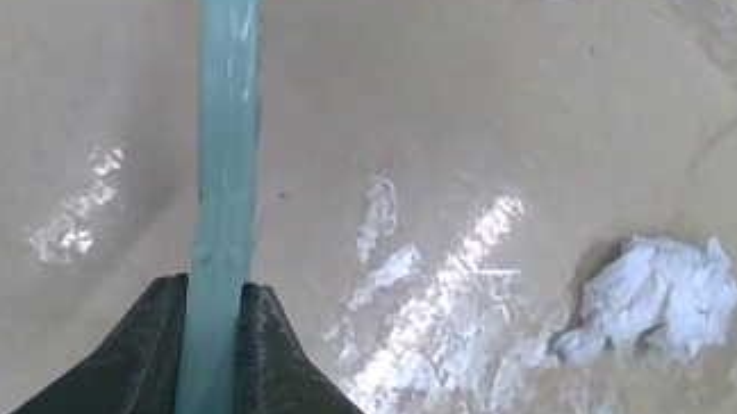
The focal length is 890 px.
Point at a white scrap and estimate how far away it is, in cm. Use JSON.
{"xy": [669, 292], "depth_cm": 32.9}
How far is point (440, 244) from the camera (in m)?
0.337
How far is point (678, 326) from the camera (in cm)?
32.5
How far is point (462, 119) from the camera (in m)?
0.345
